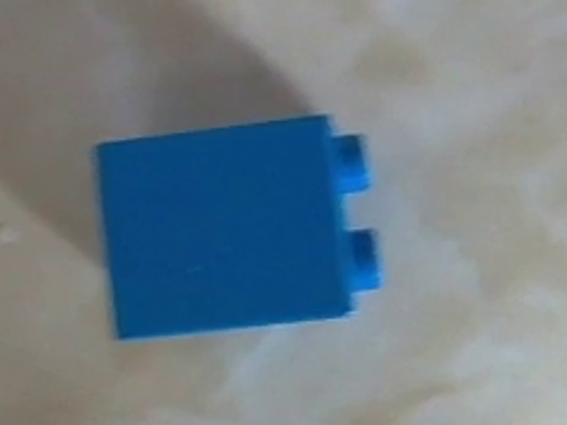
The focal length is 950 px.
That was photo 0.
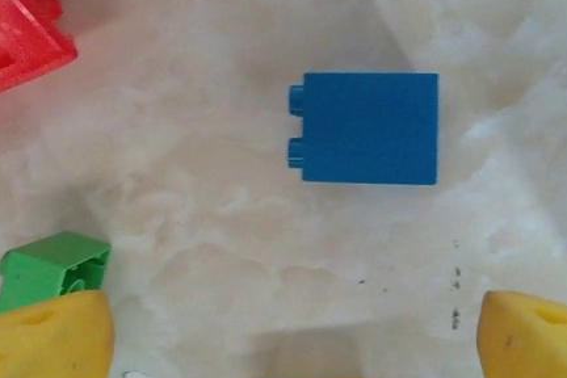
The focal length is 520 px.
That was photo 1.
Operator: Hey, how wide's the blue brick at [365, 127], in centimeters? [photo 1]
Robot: 3.9
